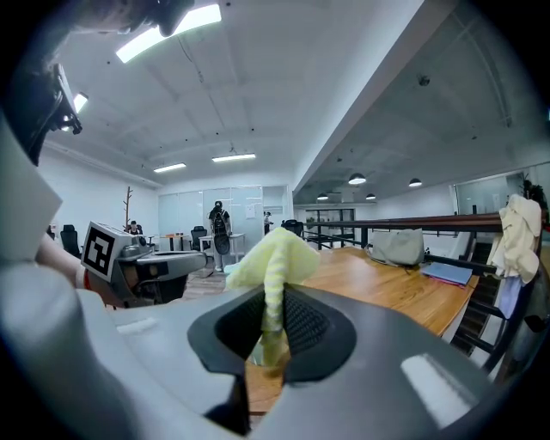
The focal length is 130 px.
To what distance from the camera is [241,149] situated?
4.026 m

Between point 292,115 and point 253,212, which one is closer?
point 292,115

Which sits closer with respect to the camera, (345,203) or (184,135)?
(184,135)

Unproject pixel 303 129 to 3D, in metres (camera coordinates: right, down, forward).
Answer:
(0.702, -2.154, 2.673)

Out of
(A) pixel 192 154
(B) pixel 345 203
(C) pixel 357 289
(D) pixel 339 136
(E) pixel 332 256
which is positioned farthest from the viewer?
(B) pixel 345 203

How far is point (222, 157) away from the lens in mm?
3172

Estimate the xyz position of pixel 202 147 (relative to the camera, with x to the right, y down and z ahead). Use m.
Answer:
(-2.303, -2.342, 3.550)

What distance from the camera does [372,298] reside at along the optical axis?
323 millimetres

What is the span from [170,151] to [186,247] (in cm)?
335.9

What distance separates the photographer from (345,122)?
1222 millimetres

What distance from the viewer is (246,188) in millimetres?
4460

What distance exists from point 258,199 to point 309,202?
2.604m

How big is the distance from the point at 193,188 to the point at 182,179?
70.7 cm

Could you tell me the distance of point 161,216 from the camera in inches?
164.02

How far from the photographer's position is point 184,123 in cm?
253.3

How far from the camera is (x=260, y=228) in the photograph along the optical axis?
4.409m

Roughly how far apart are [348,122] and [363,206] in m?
5.383

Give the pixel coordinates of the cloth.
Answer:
(273, 257)
